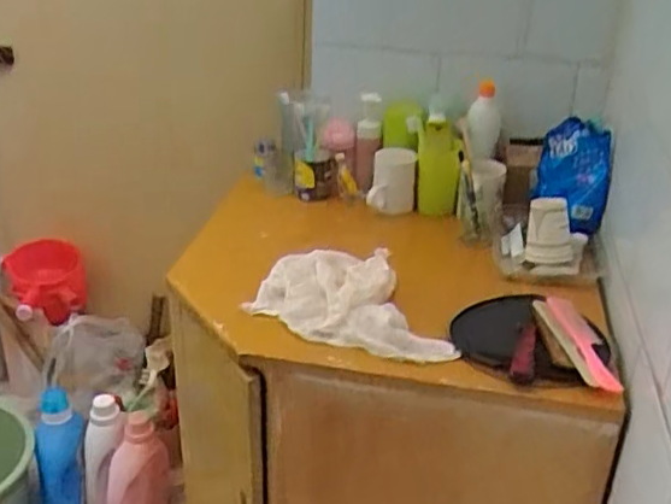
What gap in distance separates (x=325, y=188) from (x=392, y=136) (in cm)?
15.1

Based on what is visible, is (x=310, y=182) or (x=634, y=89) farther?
(x=310, y=182)

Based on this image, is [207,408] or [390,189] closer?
[390,189]

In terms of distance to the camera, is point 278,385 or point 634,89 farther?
point 634,89

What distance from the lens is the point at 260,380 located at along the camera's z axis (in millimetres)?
1024

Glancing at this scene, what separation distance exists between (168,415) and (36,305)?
1.348 ft

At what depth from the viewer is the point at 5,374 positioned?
193.5cm

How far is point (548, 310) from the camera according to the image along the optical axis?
103.7 centimetres

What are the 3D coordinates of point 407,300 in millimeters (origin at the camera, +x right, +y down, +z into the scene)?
(119, 81, 1257)

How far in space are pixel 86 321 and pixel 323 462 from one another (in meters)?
0.945

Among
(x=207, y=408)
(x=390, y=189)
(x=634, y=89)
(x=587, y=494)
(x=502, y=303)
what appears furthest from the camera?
(x=207, y=408)

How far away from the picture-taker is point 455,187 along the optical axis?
137.5cm

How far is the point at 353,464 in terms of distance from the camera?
103.0 cm

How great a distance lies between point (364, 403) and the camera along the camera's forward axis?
37.65 inches

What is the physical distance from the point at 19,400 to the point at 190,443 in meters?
0.630

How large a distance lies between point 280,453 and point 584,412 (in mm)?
410

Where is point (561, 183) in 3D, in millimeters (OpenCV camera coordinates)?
(375, -113, 1269)

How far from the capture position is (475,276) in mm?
1255

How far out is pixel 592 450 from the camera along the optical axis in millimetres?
934

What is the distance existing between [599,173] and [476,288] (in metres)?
0.273

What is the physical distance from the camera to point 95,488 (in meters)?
1.613

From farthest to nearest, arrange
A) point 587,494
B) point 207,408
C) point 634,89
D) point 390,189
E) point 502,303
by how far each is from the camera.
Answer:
1. point 207,408
2. point 390,189
3. point 634,89
4. point 502,303
5. point 587,494

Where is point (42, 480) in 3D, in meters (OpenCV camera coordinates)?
(-0.627, 0.489, 1.602)
